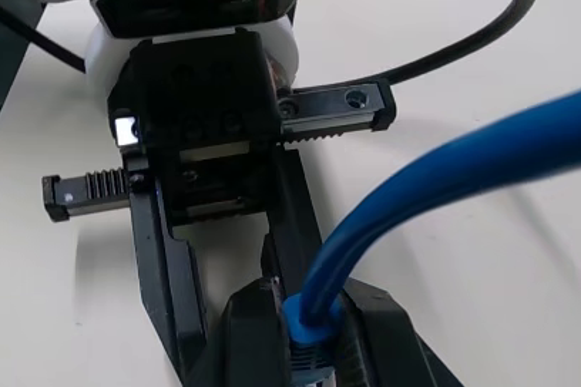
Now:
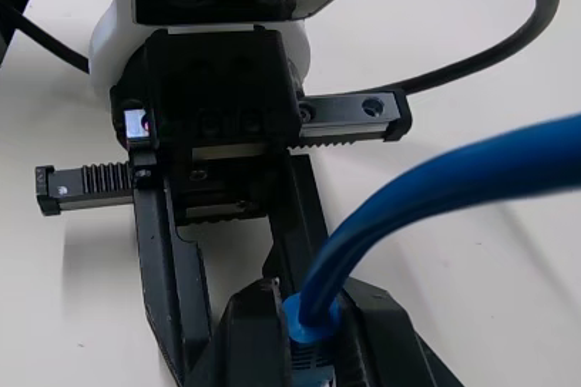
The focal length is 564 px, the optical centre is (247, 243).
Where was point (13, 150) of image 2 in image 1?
[31, 157]
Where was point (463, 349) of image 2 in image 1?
[465, 332]
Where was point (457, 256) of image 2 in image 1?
[465, 236]
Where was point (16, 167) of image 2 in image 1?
[33, 174]
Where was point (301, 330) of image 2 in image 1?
on the gripper
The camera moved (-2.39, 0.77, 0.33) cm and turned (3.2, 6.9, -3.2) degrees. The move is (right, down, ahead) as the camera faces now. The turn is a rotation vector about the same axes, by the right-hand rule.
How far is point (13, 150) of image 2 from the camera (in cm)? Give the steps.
In image 1: (31, 157)
Lens distortion: small
With the camera's turn undone = (31, 157) rotated by (-3.2, -6.9, 3.2) degrees = (-44, 171)
Disparity in x = -44 − 13 = -57 px
Pixels from centre = -44 − 247 = -291 px
Depth = (focal length × move right − pixels from centre × move ahead) ÷ disparity = (564 × (-2.39) − (-291) × 0.33) ÷ (-57) = (-1347.96 − (-96.03)) ÷ (-57) = -1251.93 ÷ (-57) = 22.0 cm
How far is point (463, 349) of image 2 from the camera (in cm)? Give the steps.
In image 1: (465, 332)
Lens distortion: small
With the camera's turn undone = (465, 332) rotated by (-3.2, -6.9, 3.2) degrees = (386, 371)
Disparity in x = 386 − 463 = -77 px
Pixels from centre = 386 − 247 = 139 px
Depth = (focal length × move right − pixels from centre × move ahead) ÷ disparity = (564 × (-2.39) − 139 × 0.33) ÷ (-77) = (-1347.96 − 45.87) ÷ (-77) = -1393.83 ÷ (-77) = 18.1 cm
